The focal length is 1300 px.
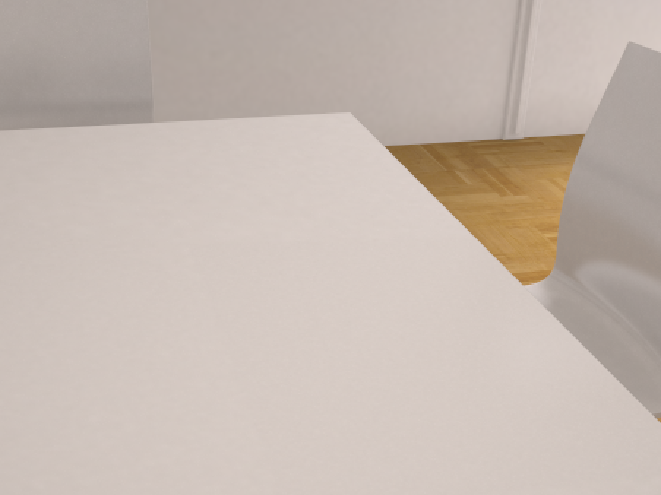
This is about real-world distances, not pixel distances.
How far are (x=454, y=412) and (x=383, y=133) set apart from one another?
117 inches

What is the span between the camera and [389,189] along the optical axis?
218cm

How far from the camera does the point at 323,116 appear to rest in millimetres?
2492

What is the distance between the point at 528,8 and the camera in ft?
14.4

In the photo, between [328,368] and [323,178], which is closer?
[328,368]

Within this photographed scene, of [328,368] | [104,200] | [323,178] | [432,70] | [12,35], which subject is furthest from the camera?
[432,70]

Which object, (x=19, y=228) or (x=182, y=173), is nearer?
(x=19, y=228)

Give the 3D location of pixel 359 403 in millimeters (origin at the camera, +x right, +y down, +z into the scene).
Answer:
(34, 188, 1546)

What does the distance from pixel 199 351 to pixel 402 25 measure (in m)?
2.82

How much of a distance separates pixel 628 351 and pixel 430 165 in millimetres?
2120

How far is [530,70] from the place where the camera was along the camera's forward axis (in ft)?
14.8

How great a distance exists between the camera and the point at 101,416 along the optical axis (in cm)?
149

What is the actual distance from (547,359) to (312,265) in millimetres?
395

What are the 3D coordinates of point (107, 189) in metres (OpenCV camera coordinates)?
(-0.36, -0.09, 2.10)

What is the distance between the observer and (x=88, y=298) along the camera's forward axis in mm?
1751

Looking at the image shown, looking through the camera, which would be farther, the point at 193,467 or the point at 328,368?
the point at 328,368

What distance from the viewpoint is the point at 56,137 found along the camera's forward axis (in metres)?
2.30

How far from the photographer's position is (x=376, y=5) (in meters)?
4.24

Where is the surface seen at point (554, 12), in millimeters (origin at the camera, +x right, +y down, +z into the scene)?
(761, -795, 4460)

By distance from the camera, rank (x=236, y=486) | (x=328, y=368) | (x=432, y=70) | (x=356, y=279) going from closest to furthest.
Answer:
(x=236, y=486) → (x=328, y=368) → (x=356, y=279) → (x=432, y=70)

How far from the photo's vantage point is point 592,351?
88.9 inches

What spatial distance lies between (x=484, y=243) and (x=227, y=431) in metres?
2.38

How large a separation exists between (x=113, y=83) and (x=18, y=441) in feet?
4.12
